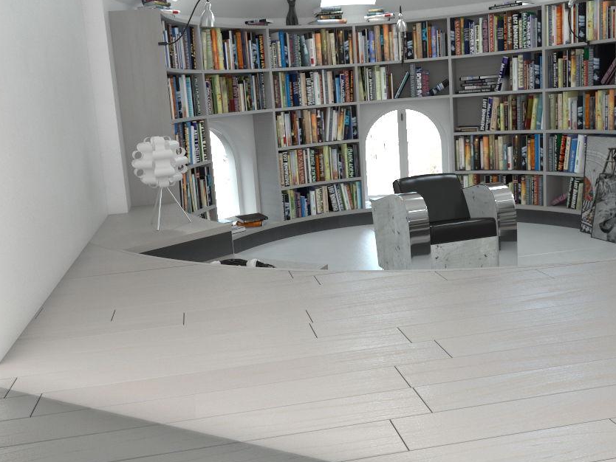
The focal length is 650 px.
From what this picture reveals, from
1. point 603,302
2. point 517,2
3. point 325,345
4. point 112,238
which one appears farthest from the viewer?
point 517,2

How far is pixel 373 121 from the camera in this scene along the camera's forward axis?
7.13 m

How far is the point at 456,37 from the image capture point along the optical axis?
6399mm

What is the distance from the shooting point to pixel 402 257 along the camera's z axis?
15.1ft

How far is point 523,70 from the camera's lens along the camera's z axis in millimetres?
6205

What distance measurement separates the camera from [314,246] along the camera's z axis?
6.10m

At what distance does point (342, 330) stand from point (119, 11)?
3.35m

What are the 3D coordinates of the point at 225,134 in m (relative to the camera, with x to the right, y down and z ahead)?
(-0.82, -0.96, 6.49)

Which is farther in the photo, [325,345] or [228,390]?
[325,345]

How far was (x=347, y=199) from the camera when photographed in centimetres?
682

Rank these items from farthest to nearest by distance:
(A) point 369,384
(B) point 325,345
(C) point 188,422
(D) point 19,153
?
(D) point 19,153
(B) point 325,345
(A) point 369,384
(C) point 188,422

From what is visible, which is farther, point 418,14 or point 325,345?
point 418,14

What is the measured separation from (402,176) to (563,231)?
6.22ft

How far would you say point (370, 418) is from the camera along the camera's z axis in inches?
56.7

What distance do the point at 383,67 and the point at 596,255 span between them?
110 inches

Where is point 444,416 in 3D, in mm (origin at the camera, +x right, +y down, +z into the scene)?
(293, 399, 1425)

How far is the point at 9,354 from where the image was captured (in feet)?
6.45

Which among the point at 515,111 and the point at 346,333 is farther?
the point at 515,111

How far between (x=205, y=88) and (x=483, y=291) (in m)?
3.95

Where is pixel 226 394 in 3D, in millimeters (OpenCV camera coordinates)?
(-198, 397, 1602)

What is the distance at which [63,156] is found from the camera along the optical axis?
10.1ft

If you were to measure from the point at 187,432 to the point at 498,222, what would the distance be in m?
3.58

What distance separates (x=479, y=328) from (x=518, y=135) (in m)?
4.81
